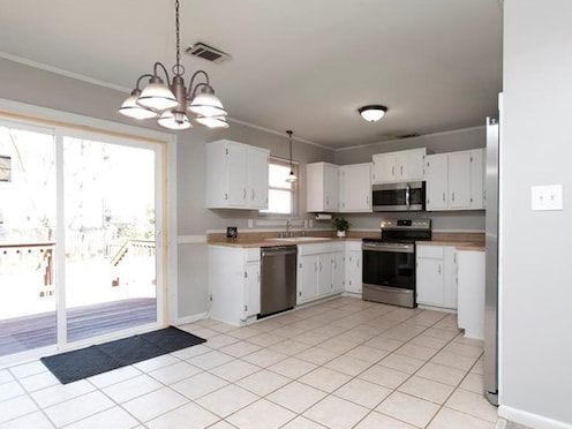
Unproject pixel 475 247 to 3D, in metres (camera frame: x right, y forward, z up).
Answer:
(2.04, 3.39, -0.35)

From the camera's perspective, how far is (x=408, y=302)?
4.57m

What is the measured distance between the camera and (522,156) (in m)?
1.89

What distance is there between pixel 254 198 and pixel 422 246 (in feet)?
7.97

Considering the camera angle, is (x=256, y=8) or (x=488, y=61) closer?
(x=256, y=8)

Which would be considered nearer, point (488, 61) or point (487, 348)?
point (487, 348)

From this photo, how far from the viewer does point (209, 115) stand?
204 cm

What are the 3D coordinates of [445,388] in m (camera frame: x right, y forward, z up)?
(1.19, 2.34, -1.29)

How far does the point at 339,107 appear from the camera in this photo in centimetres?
411

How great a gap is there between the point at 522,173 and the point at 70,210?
386 cm

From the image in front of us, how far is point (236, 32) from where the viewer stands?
2.55 metres

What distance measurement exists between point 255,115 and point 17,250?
3100 millimetres

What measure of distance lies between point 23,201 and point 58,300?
100 cm

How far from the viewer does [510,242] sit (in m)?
1.93

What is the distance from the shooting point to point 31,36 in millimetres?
2757

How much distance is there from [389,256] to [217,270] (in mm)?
2442

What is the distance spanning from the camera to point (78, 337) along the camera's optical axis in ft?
11.6

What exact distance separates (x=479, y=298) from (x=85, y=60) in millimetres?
4399

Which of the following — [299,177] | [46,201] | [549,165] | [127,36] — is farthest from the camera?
[299,177]

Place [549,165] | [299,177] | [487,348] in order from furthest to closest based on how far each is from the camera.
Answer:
[299,177]
[487,348]
[549,165]

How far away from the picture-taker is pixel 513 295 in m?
1.91

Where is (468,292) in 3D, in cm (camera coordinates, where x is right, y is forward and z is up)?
(197, 340, -84)
